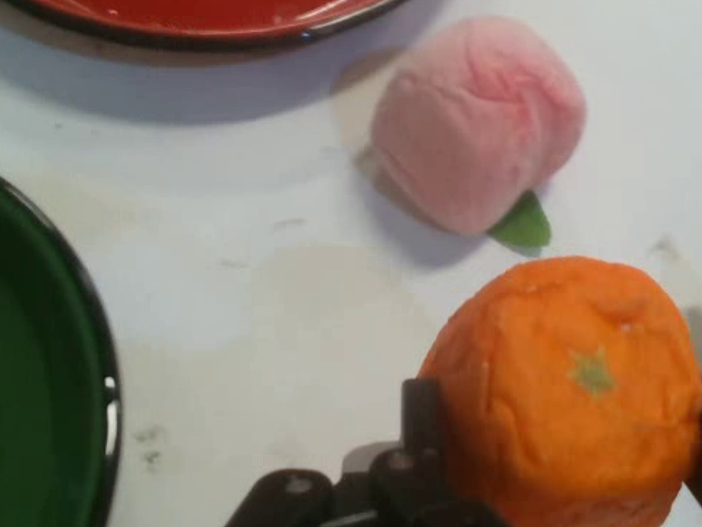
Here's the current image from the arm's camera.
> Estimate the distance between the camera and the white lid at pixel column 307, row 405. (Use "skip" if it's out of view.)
skip
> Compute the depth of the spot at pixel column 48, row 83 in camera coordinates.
0.33 m
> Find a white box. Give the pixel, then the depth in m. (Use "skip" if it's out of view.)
skip
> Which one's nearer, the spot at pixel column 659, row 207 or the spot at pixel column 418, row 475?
the spot at pixel column 418, row 475
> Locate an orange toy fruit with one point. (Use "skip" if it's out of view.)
column 571, row 393
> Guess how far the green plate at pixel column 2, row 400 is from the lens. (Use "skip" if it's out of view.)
0.26 m
